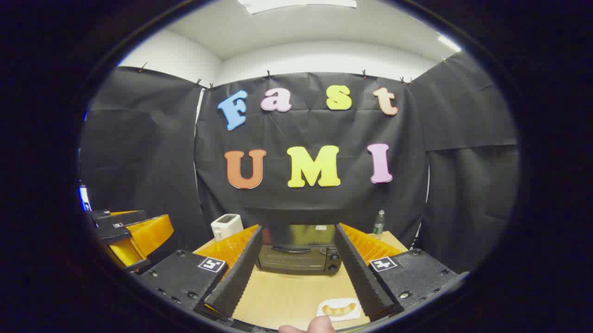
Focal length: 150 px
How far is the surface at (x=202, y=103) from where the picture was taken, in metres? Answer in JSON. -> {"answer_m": 0.888}
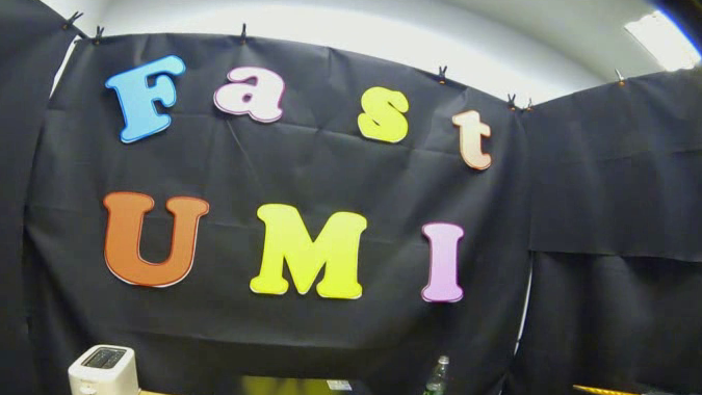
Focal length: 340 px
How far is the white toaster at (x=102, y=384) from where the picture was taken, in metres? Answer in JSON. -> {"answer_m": 0.396}
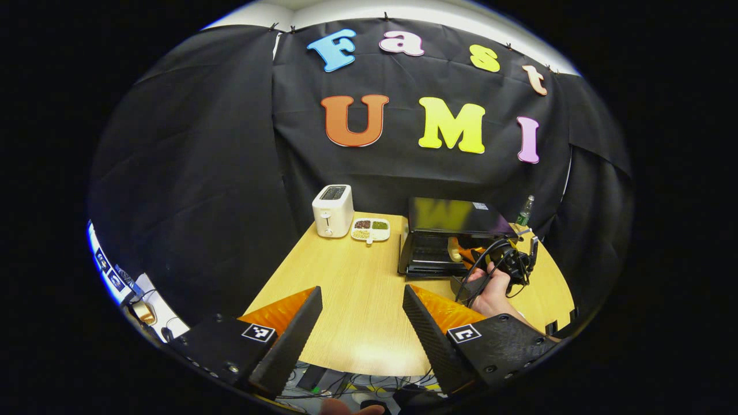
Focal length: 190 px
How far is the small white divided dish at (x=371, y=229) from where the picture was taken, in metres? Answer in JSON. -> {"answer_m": 0.701}
